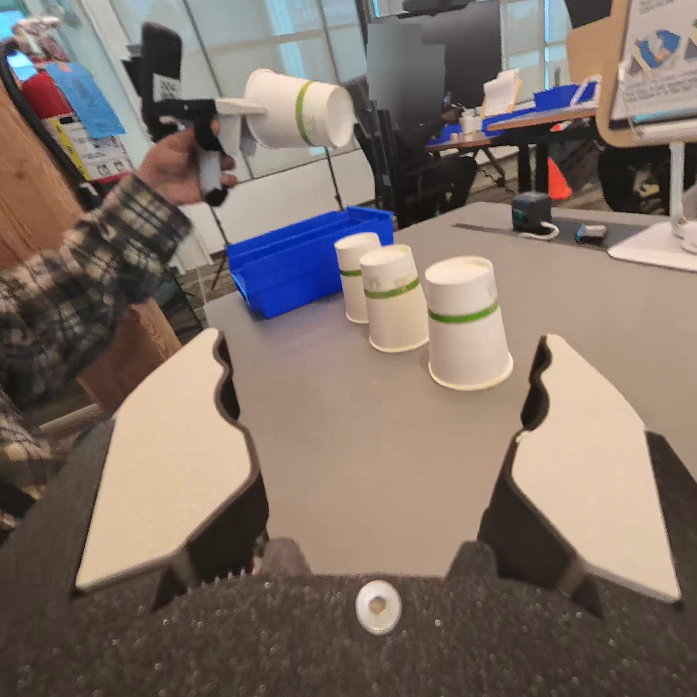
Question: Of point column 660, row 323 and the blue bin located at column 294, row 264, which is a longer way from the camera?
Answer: The blue bin located at column 294, row 264 is more distant.

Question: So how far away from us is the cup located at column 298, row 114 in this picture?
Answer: 45 centimeters or so.

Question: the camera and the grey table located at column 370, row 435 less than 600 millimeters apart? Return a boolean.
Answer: true

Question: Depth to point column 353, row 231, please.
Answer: Estimated at 64 centimeters.

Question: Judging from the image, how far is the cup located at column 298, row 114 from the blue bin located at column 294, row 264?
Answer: That's roughly 23 centimeters.

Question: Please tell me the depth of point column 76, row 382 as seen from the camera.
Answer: About 270 centimeters.

